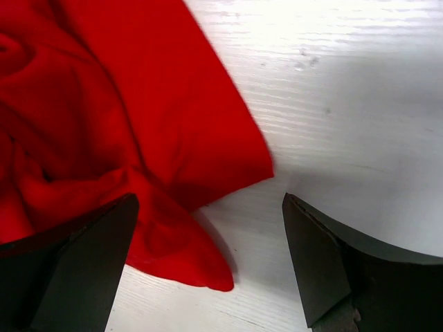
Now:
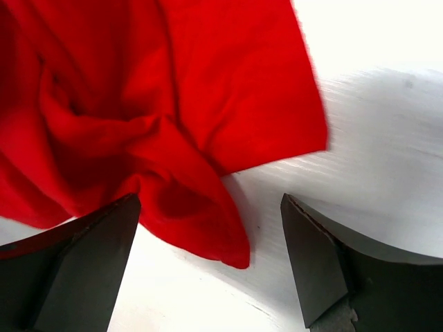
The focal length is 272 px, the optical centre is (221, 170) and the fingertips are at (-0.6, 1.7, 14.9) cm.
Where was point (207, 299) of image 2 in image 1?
[205, 322]
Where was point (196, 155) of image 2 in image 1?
[165, 197]
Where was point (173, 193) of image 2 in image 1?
[153, 234]
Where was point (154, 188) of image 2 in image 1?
[136, 232]
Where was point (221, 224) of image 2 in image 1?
[199, 255]
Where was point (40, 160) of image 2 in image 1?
[22, 234]
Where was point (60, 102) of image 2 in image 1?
[33, 173]
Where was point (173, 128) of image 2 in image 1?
[140, 176]
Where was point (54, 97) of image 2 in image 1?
[27, 170]
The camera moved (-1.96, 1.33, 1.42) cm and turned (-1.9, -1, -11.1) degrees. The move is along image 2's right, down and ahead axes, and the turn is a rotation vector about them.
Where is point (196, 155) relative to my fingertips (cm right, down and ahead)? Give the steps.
Match in image 1: (165, 197)
Lens distortion: small
Corrected for the turn = (165, 197) rotated by (1.9, 1, 11.1) degrees = (167, 177)
Parallax in x = 167 - 196 = -29 px
Pixels from centre = 167 - 221 = -54 px
Depth = (focal length * move right - pixels from centre * move ahead) / parallax = (272 * (-1.96) - (-54) * 1.42) / (-29) = (-533.12 - (-76.68)) / (-29) = -456.44 / (-29) = 15.7 cm
Right of the camera = (x - centre x) * depth / focal length = (196 - 221) * 15.7 / 272 = -1.4 cm
Down from the camera = (y - centre y) * depth / focal length = (155 - 170) * 15.7 / 272 = -0.9 cm
From the fingertips = (right, down, depth) - fingertips = (-1.4, -0.9, 15.7) - (-0.6, 1.7, 14.9) = (-0.8, -2.6, 0.8) cm
Between the fingers? no
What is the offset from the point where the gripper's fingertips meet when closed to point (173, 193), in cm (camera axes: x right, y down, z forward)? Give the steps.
Match in image 1: (153, 234)
Lens distortion: small
Corrected for the turn = (153, 234) rotated by (1.9, 1, 11.1) degrees = (148, 211)
Parallax in x = 148 - 173 = -25 px
Pixels from centre = 148 - 221 = -73 px
Depth = (focal length * move right - pixels from centre * move ahead) / parallax = (272 * (-1.96) - (-73) * 1.42) / (-25) = (-533.12 - (-103.66)) / (-25) = -429.46 / (-25) = 17.2 cm
Right of the camera = (x - centre x) * depth / focal length = (173 - 221) * 17.2 / 272 = -3.0 cm
Down from the camera = (y - centre y) * depth / focal length = (193 - 170) * 17.2 / 272 = 1.5 cm
From the fingertips = (right, down, depth) - fingertips = (-3.0, 1.5, 17.2) - (-0.6, 1.7, 14.9) = (-2.4, -0.2, 2.3) cm
Between the fingers? no
